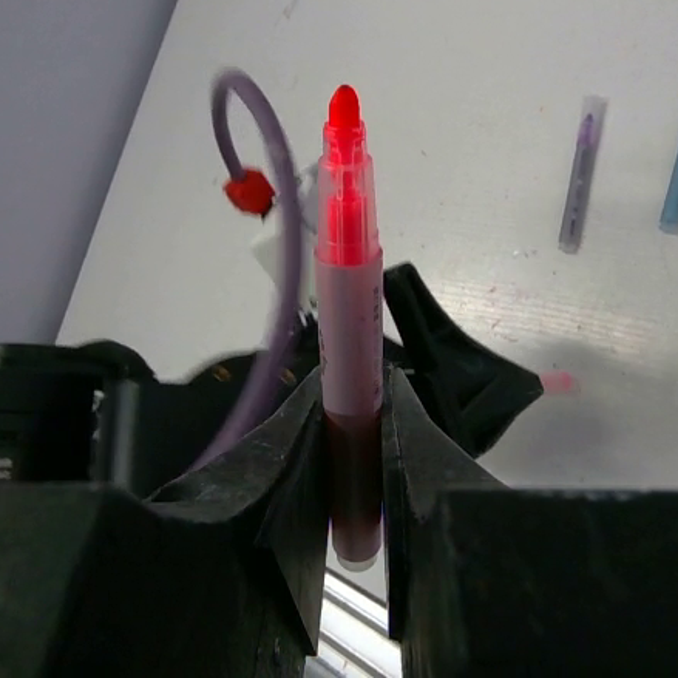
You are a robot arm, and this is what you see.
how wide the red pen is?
1.0 centimeters.
